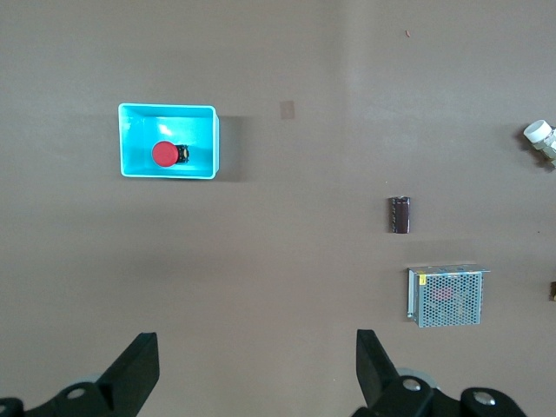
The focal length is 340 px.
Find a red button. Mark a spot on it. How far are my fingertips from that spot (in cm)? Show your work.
Where the fingertips would meet: pixel (259, 339), depth ≈ 16.4 cm
Red button: pixel (165, 151), depth ≈ 49.8 cm
Forward = object depth - fingertip depth = 49.8 - 16.4 = 33.4 cm
Right of the fingertips ≈ -16.1 cm
Down from the fingertips ≈ -15.2 cm
Total distance = sqrt(forward^2 + right^2 + down^2) = sqrt(33.4^2 + (-16.1)^2 + (-15.2)^2) = 40.1 cm
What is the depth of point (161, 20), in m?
0.545
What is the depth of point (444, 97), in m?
0.563
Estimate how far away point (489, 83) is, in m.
0.560
